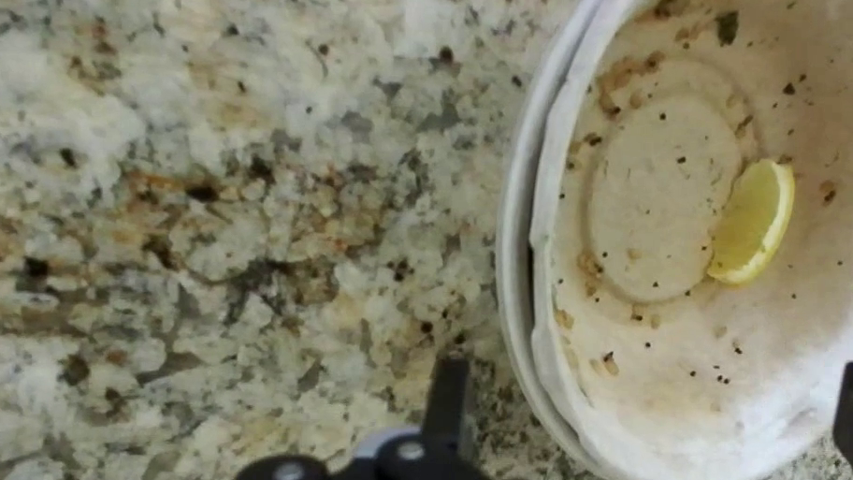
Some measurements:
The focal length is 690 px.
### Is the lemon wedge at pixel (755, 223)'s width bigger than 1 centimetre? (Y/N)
Y.

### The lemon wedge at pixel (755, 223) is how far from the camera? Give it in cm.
29.6

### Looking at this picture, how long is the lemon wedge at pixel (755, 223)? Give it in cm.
5.5

